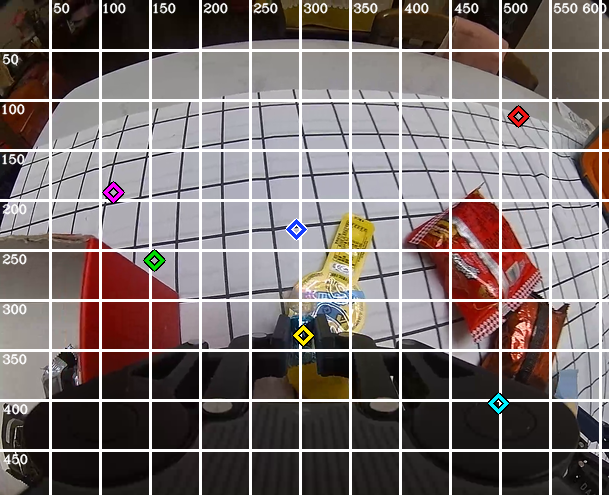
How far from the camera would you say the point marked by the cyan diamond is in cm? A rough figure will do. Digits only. 5
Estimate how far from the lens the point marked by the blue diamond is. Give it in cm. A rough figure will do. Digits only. 20
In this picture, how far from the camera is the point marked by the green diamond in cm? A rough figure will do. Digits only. 18
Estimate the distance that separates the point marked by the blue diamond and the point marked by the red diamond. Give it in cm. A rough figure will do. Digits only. 38
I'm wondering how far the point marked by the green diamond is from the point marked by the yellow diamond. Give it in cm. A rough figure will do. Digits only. 12
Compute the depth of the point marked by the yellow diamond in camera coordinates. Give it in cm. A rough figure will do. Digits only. 14
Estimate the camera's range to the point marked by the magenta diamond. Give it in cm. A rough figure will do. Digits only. 20
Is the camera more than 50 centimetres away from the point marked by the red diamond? Nope.
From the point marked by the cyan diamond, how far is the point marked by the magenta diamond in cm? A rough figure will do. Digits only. 27
